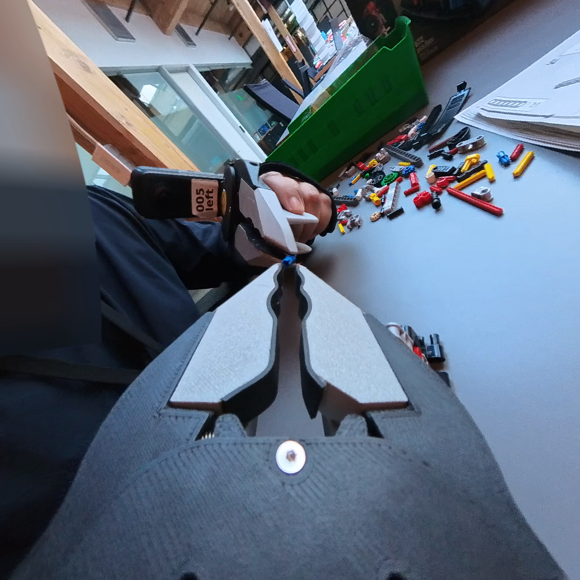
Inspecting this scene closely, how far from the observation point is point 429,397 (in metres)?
0.066

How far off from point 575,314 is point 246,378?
0.501 feet

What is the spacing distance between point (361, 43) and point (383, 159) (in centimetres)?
43.2

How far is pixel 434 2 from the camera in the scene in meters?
0.442

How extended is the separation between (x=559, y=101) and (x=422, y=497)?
29.3cm

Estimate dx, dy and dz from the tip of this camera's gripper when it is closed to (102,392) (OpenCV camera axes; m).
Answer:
(-0.182, 0.114, 0.084)

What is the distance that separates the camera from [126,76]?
129.79 inches

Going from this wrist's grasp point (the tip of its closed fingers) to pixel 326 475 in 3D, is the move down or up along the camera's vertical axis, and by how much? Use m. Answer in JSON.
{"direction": "down", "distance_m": 0.050}

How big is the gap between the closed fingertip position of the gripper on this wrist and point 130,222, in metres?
0.321

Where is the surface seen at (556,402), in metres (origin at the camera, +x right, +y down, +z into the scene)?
(0.110, 0.047, 0.101)

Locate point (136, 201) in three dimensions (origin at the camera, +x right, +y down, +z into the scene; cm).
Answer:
(-13.9, -8.0, 22.0)

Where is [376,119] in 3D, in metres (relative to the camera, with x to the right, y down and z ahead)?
(0.142, -0.280, 0.401)

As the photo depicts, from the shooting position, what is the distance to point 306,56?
4488mm

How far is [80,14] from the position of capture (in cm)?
281.5

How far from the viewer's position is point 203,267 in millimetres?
439

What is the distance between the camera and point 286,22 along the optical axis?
493.7 centimetres

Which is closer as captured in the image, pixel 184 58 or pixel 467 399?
pixel 467 399

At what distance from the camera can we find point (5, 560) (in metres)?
0.166

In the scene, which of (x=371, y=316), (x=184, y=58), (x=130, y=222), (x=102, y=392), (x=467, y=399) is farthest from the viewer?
(x=184, y=58)

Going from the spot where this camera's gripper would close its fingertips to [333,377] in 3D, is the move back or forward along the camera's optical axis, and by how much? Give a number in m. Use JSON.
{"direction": "back", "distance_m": 0.082}

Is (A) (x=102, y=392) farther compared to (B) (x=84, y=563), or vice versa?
(A) (x=102, y=392)

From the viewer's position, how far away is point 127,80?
10.884 ft

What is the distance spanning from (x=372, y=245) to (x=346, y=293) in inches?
2.47

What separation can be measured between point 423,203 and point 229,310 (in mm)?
227

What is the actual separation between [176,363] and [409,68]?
1.573ft

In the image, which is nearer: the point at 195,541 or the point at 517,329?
the point at 195,541

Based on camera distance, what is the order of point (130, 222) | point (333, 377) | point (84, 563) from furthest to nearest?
point (130, 222) → point (333, 377) → point (84, 563)
